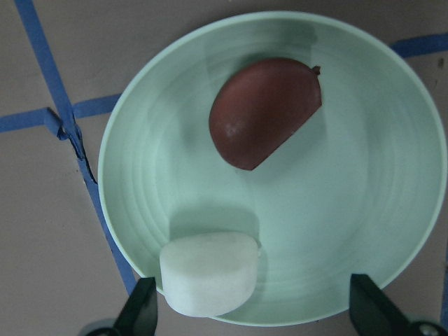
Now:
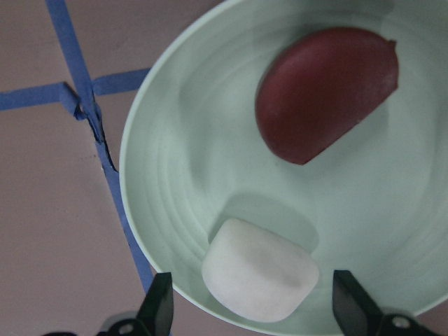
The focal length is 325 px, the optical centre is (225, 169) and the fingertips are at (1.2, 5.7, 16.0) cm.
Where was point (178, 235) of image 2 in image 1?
[155, 239]
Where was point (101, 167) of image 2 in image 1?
[83, 181]
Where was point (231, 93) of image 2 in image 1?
[192, 113]
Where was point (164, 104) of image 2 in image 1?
[135, 124]
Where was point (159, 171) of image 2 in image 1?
[134, 182]
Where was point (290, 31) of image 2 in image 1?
[236, 60]
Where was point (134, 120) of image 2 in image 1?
[108, 139]
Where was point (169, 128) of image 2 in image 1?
[141, 144]
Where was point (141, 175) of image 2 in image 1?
[118, 186]
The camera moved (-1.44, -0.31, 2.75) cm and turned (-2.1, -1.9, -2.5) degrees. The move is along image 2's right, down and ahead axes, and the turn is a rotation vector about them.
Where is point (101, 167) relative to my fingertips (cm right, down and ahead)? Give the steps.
Match in image 1: (83, 181)
Lens distortion: small
Without the rotation = (83, 181) rotated by (2.1, 1.9, 2.5) degrees = (96, 163)
Parallax in x = 96 - 101 = -5 px, too small to triangulate
Estimated depth ≈ 19.5 cm
Right of the camera = (x - centre x) × depth / focal length = (101 - 225) × 19.5 / 325 = -7.4 cm
Down from the camera = (y - centre y) × depth / focal length = (167 - 169) × 19.5 / 325 = -0.1 cm
From the fingertips = (right, down, depth) - fingertips = (-7.4, -0.1, 19.5) - (1.2, 5.7, 16.0) = (-8.6, -5.8, 3.5) cm
Is that point where the fingertips would close? no
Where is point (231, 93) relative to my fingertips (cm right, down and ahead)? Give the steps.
Match in image 1: (192, 113)
Lens distortion: small
Without the rotation = (192, 113) rotated by (2.1, 1.9, 2.5) degrees = (205, 100)
Parallax in x = 205 - 231 = -26 px
Pixels from centre = 205 - 225 = -20 px
Depth = (focal length × move right - pixels from centre × move ahead) / parallax = (325 × (-1.44) - (-20) × 2.75) / (-26) = (-468 - (-55)) / (-26) = -413 / (-26) = 15.9 cm
Right of the camera = (x - centre x) × depth / focal length = (231 - 225) × 15.9 / 325 = 0.3 cm
Down from the camera = (y - centre y) × depth / focal length = (93 - 169) × 15.9 / 325 = -3.7 cm
From the fingertips = (right, down, depth) - fingertips = (0.3, -3.7, 15.9) - (1.2, 5.7, 16.0) = (-0.9, -9.4, -0.1) cm
Is that point where the fingertips would close? no
